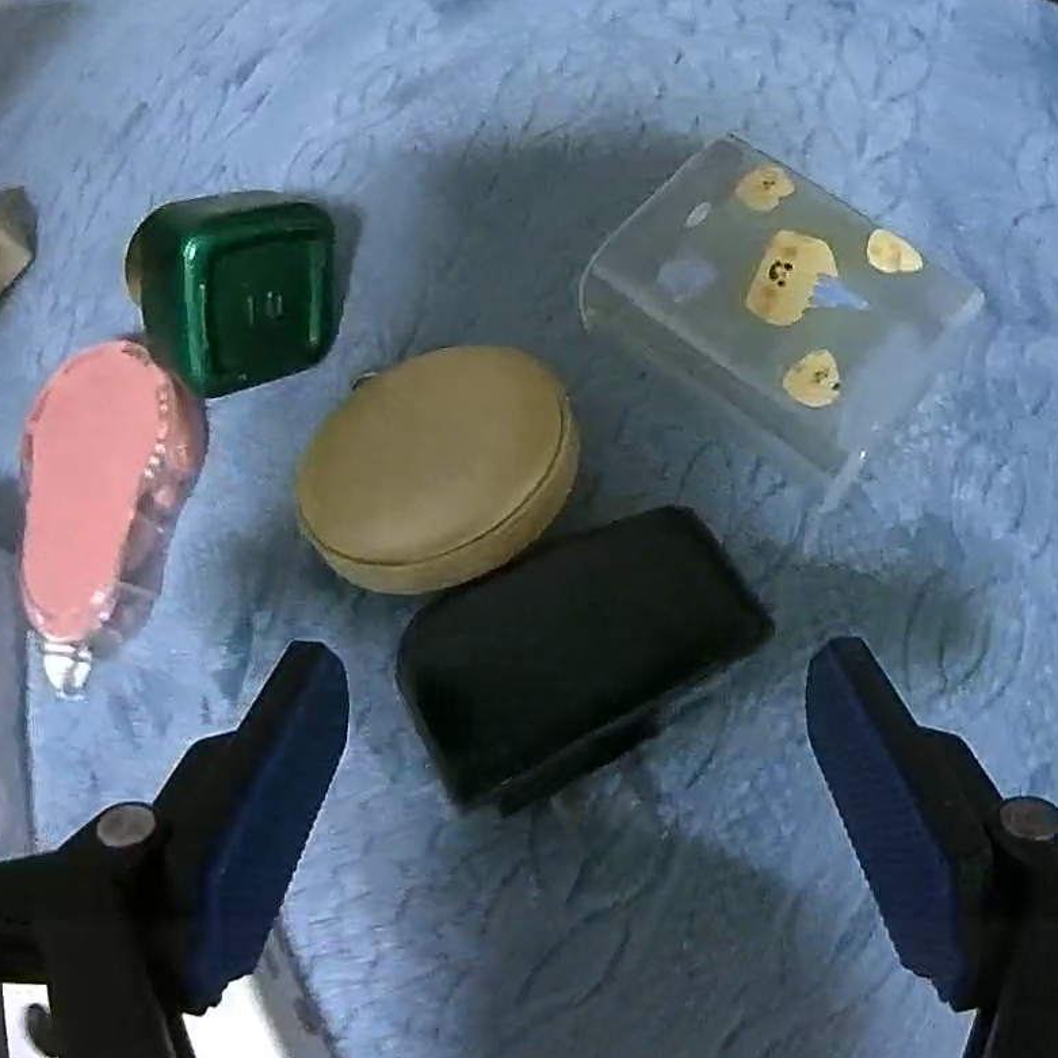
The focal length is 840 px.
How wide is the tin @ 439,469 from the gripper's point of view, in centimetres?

roughly 5.5 centimetres

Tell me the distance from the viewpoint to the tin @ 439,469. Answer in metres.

roughly 0.147 metres

